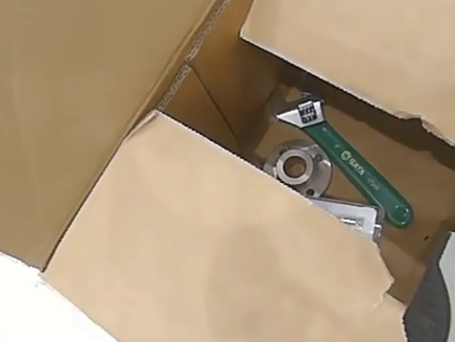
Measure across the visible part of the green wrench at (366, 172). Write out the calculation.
Physical size ≈ 13.5 cm
Edge pixels: (290, 102), (413, 216)
Size in pixels = √((413 − 290)² + (216 − 102)²) = 168 px
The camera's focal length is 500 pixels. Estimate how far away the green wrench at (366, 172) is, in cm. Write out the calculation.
Depth = focal length × physical size ÷ size in pixels = 500 × 13.5 ÷ 168 = 40.2 cm
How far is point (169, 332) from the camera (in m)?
0.265
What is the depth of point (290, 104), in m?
0.426
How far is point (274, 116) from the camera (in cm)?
43.0
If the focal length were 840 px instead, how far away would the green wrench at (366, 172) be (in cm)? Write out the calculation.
Depth = focal length × physical size ÷ size in pixels = 840 × 13.5 ÷ 168 = 67.5 cm
